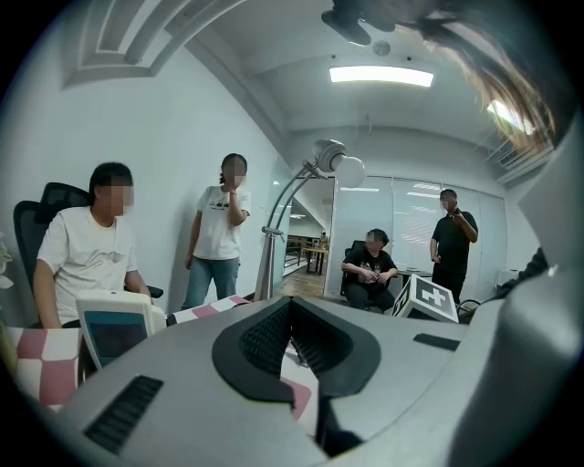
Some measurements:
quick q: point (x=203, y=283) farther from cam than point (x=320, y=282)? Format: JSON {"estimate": false}
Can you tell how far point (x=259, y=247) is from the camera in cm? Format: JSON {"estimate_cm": 201}
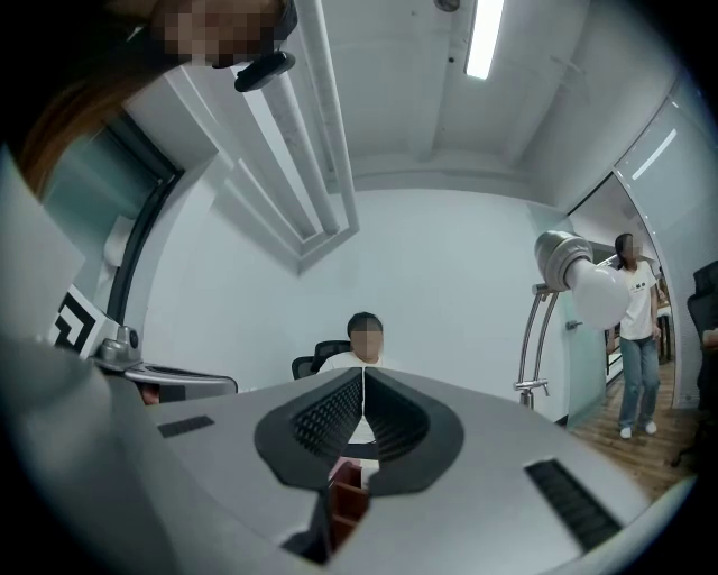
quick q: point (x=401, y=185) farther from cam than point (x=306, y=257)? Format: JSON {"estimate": true}
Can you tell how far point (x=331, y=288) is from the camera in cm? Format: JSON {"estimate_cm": 130}
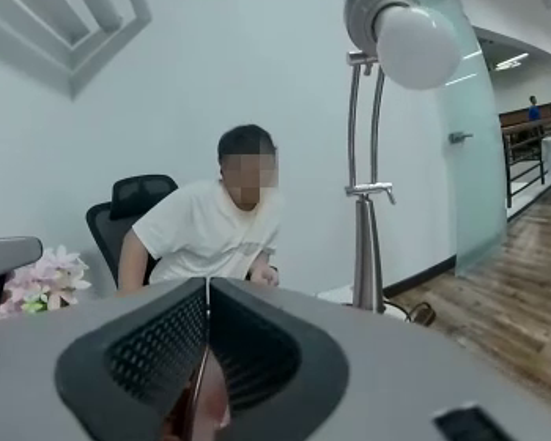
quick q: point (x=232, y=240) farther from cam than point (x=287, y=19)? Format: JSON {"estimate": false}
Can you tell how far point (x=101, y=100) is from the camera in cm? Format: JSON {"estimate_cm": 92}
